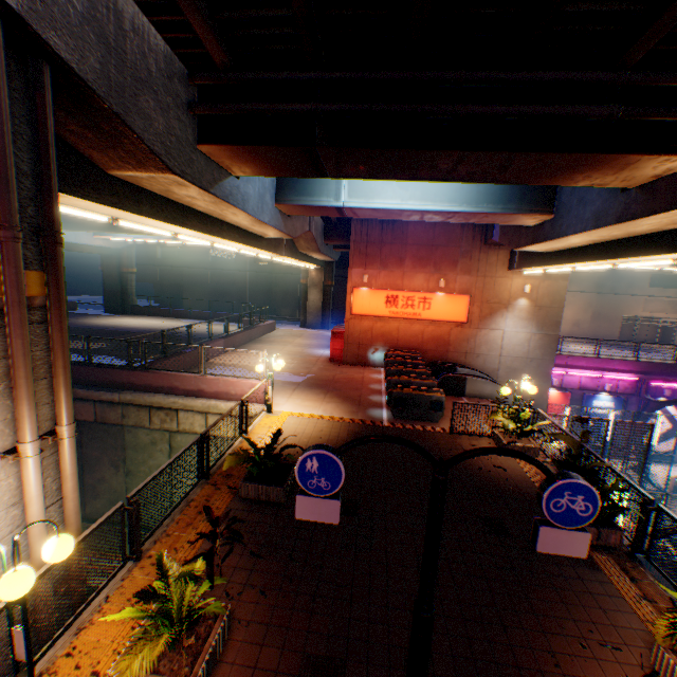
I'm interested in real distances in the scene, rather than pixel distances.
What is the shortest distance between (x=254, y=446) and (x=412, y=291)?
46.5 feet

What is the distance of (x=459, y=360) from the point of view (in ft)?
66.0

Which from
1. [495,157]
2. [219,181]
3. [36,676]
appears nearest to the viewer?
[36,676]

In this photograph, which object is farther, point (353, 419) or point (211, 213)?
point (353, 419)

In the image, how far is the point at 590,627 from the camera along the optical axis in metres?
5.24

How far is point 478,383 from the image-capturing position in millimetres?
15836

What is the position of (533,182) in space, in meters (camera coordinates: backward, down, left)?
(-8.12, -3.74, -4.68)

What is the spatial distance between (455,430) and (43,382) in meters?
11.1

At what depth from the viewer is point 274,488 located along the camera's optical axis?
756 cm

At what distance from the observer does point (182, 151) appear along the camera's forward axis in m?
6.56

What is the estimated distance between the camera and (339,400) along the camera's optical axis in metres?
14.5

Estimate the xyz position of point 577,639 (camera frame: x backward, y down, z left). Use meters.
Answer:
(-5.05, 4.49, -3.56)

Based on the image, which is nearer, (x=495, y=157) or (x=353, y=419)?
(x=495, y=157)

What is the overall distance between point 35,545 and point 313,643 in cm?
403

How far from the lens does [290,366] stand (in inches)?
770

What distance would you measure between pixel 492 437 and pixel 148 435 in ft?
43.6

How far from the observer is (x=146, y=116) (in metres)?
5.52

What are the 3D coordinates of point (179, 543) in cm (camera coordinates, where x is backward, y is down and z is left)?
(-636, 385, 299)

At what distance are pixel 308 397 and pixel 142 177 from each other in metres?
10.2

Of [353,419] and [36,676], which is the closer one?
[36,676]

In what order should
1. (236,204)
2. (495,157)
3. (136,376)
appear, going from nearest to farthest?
1. (495,157)
2. (236,204)
3. (136,376)

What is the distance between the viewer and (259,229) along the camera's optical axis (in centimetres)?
1301

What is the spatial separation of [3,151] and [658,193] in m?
11.0
